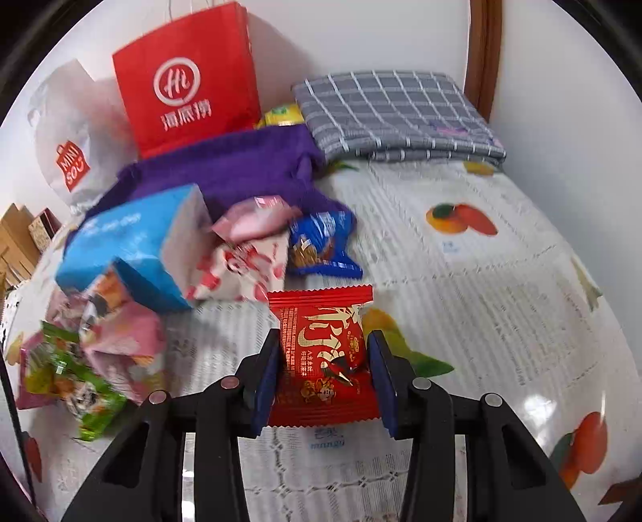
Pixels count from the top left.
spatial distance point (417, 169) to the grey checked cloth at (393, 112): 0.137 m.
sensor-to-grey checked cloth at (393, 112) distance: 0.332 m.
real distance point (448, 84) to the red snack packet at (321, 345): 0.547 m.
